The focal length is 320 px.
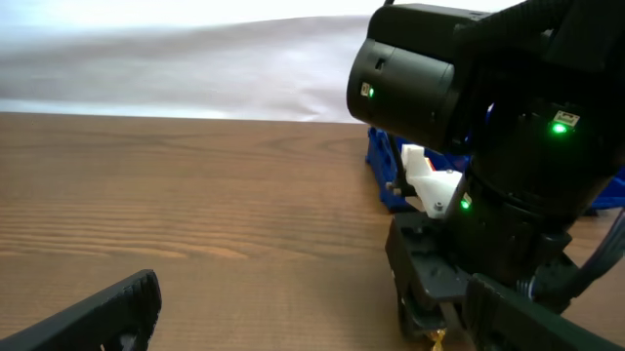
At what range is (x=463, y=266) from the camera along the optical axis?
17.8cm

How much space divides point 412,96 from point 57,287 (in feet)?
1.087

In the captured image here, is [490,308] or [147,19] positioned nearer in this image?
[490,308]

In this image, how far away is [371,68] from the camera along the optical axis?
16.1 centimetres

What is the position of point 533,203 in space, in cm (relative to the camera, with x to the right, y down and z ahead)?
(10.3, 1.2, 14.2)

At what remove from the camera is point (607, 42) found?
9.9 cm

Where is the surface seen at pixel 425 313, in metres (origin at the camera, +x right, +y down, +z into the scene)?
(0.070, 0.080, 0.184)

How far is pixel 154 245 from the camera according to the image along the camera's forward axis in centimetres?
32.7

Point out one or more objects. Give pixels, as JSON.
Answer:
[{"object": "blue tray", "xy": [384, 175]}]

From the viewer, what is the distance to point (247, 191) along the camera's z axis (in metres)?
0.414

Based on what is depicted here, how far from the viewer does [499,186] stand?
15.0cm

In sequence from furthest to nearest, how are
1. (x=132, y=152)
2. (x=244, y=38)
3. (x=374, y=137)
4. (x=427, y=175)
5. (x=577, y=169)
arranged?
1. (x=244, y=38)
2. (x=132, y=152)
3. (x=374, y=137)
4. (x=427, y=175)
5. (x=577, y=169)

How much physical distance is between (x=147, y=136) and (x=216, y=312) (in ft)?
1.247

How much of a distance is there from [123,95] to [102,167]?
0.193m

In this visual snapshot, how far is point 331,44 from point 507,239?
1.484 feet

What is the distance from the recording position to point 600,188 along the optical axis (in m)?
0.134

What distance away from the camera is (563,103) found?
0.123m

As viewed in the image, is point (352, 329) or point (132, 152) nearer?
point (352, 329)
